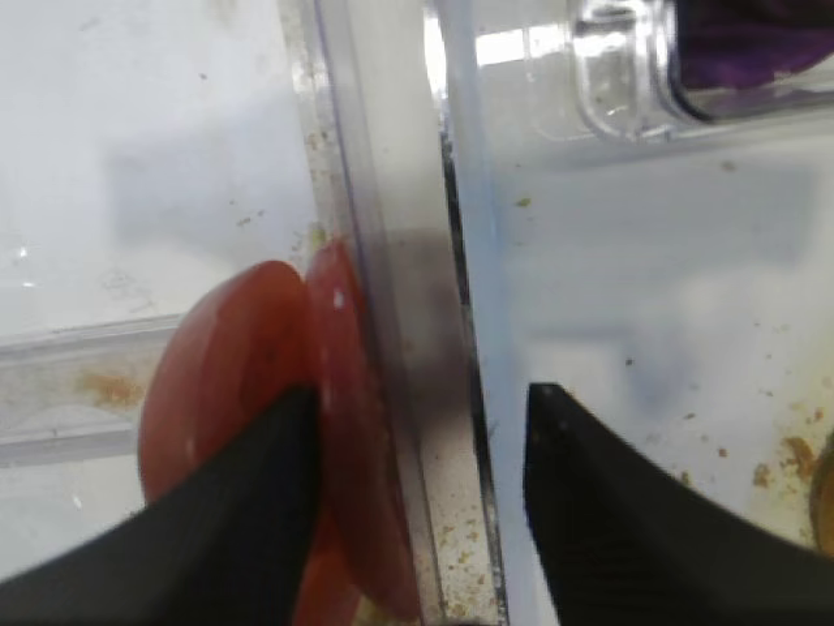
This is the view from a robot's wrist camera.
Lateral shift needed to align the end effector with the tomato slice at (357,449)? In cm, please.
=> Left by 1.2 centimeters
